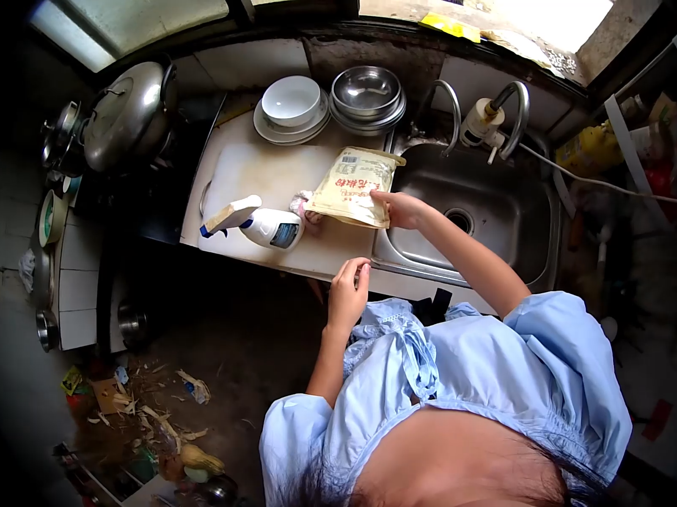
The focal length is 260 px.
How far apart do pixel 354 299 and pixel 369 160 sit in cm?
29.9

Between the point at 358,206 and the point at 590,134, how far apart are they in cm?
58.8

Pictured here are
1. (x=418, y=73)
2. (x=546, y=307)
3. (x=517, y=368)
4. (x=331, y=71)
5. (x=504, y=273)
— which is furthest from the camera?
(x=331, y=71)

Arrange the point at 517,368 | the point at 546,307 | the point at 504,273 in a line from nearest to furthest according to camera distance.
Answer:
the point at 517,368
the point at 546,307
the point at 504,273

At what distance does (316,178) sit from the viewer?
0.581 metres

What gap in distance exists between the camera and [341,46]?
44.5 centimetres

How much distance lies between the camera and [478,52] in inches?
14.01

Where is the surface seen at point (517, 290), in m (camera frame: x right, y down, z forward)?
(0.255, 0.054, 0.305)

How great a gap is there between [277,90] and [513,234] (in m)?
0.801

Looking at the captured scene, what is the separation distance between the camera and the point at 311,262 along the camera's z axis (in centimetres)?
57.3

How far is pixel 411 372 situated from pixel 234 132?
0.721 meters

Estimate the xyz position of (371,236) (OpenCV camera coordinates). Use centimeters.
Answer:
(7.2, -3.7, 56.3)

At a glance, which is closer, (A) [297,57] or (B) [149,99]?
(B) [149,99]

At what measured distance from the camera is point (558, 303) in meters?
0.190

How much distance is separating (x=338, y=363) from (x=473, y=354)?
0.221 m

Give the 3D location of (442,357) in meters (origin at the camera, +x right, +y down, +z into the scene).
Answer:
(0.105, 0.108, 0.237)

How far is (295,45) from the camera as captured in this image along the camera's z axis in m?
0.450

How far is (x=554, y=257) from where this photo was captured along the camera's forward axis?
0.514 meters

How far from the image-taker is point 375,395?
0.726 ft

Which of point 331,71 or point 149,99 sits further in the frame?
point 331,71

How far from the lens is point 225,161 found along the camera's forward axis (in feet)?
2.052

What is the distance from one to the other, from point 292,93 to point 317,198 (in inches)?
11.69

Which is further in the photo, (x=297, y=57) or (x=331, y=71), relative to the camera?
(x=331, y=71)
